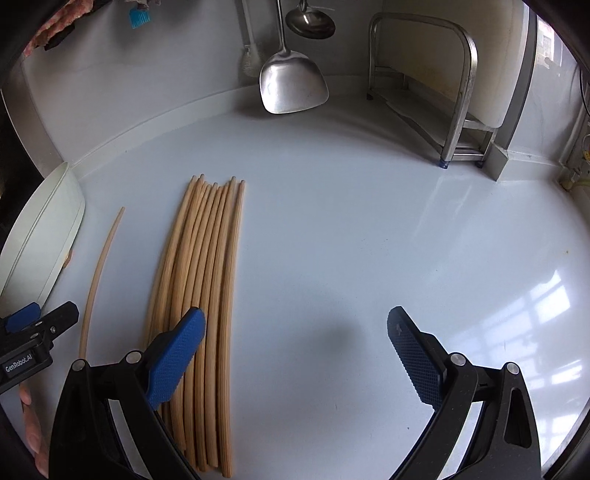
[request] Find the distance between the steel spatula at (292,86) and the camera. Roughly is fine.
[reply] It's about 25 cm away.
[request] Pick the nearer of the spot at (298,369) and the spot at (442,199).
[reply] The spot at (298,369) is nearer the lens.
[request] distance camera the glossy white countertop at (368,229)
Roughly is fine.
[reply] I'd say 17 cm.
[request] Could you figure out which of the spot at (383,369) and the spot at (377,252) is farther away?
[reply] The spot at (377,252) is further away.
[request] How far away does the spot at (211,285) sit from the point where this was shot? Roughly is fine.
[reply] Close to 15 cm.
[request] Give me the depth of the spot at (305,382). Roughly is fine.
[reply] 11 cm or so.
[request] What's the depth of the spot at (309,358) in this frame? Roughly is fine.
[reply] The depth is 12 cm.
